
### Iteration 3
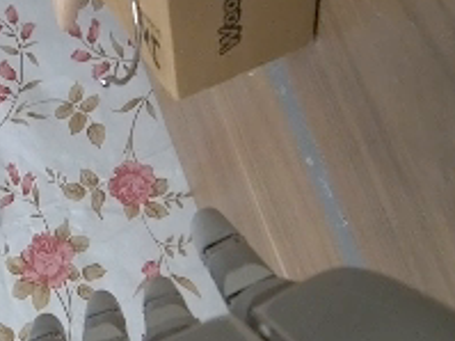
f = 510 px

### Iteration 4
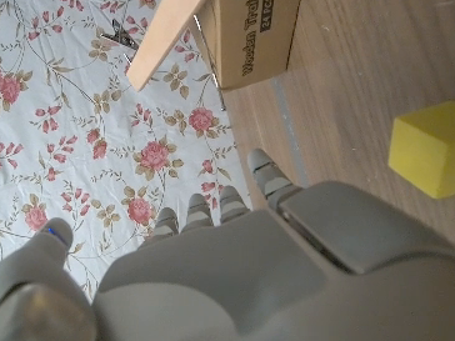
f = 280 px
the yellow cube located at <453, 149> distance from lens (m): 0.134
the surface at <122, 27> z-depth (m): 0.552
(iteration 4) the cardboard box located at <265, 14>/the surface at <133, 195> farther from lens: surface at <133, 195>
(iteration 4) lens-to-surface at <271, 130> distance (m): 0.378
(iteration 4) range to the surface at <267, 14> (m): 0.235
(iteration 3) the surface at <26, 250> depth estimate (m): 0.513
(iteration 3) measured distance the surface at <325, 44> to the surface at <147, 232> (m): 0.326
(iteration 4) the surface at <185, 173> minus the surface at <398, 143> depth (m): 0.416
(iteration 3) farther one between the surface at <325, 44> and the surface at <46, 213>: surface at <46, 213>
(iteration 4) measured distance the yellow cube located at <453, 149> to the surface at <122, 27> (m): 0.586
